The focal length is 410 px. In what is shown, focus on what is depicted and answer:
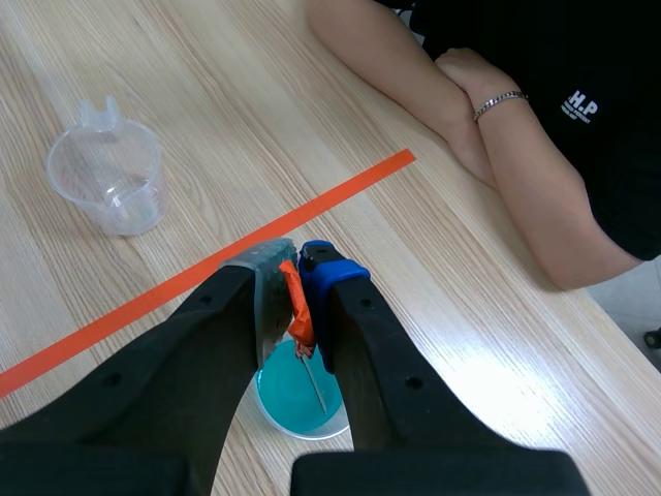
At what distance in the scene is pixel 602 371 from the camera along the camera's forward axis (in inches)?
17.54

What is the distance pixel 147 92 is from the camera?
489mm

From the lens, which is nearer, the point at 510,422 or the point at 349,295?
the point at 349,295

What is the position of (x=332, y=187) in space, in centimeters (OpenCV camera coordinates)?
(-0.6, -6.9, 47.8)

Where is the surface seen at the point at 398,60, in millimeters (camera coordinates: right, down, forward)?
(75, -228, 494)

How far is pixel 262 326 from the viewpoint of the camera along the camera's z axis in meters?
0.108

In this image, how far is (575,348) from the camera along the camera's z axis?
1.477 feet

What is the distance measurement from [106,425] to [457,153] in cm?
51.3

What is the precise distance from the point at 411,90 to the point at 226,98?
231 mm

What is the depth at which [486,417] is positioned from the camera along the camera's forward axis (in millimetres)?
408

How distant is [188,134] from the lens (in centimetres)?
47.6

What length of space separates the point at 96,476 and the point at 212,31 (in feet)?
1.986

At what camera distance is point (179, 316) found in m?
0.082

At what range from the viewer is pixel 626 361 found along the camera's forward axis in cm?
45.5

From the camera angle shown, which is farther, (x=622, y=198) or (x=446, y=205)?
(x=446, y=205)

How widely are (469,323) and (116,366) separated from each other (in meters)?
0.422

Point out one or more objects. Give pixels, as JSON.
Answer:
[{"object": "blue beaker", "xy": [301, 397]}]

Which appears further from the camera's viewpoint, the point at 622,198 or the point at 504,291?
the point at 504,291
